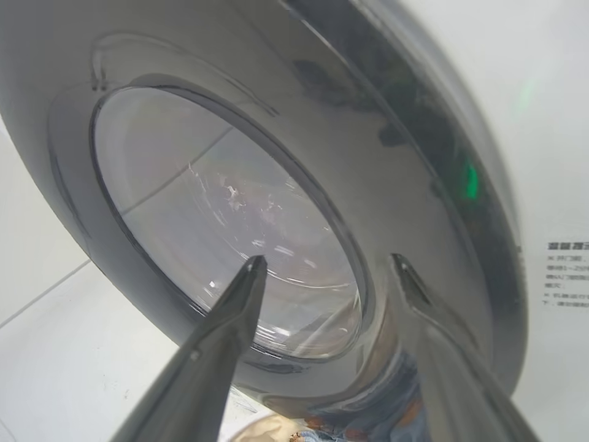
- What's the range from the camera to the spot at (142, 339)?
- It's about 44.5in away.
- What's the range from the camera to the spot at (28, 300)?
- It's about 68.9in away.
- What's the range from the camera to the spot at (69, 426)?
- It's about 35.3in away.
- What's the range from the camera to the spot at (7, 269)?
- It's about 66.0in away.
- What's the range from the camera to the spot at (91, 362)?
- It's about 44.5in away.
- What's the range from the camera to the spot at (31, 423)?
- It's about 38.1in away.
